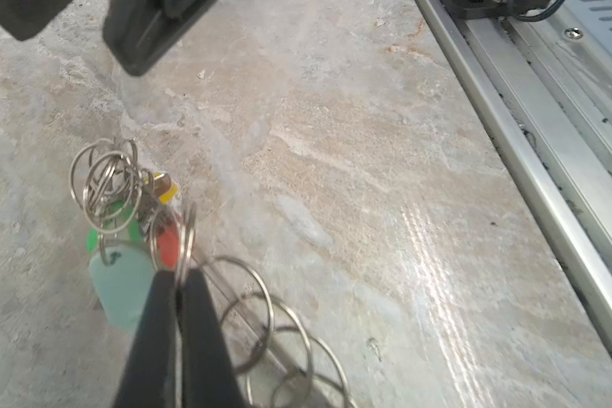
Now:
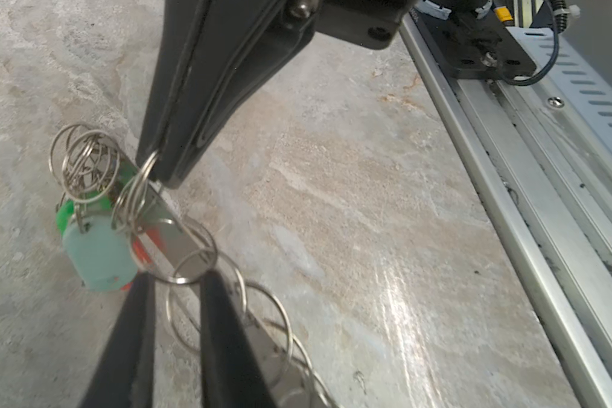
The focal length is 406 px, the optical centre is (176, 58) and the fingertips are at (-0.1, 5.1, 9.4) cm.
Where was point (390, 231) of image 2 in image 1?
[399, 189]
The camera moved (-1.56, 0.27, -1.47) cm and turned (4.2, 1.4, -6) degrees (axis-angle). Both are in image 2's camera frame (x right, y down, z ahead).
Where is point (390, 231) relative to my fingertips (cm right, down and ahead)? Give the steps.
In image 1: (399, 189)
Lens distortion: small
Without the rotation = (399, 189) rotated by (-4.2, -1.4, 6) degrees = (376, 243)
Parallax in x = 376 - 390 = -14 px
Pixels from centre = 376 - 176 = 200 px
Depth = (focal length × move right - pixels from centre × move ahead) / parallax = (406 × (-1.56) - 200 × (-1.47)) / (-14) = (-633.36 - (-294)) / (-14) = -339.36 / (-14) = 24.2 cm
Right of the camera ≈ 12.8 cm
Down from the camera ≈ 9.6 cm
From the fingertips = (right, down, depth) - fingertips = (12.8, 9.6, 24.2) - (-0.1, 5.1, 9.4) = (12.9, 4.5, 14.8) cm
Between the fingers? no
